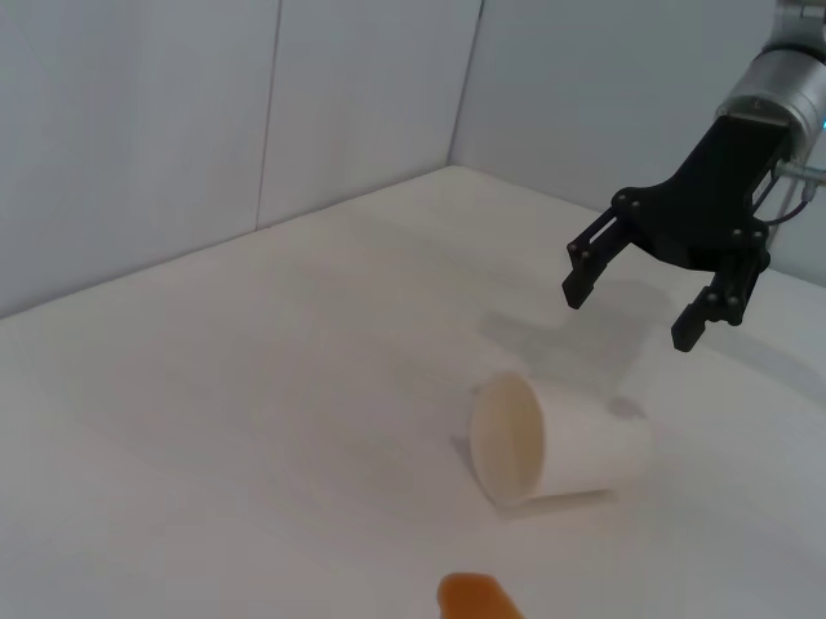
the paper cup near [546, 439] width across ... 5.9 centimeters
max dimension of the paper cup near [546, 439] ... 10.5 centimeters
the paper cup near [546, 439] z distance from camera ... 41.7 centimeters
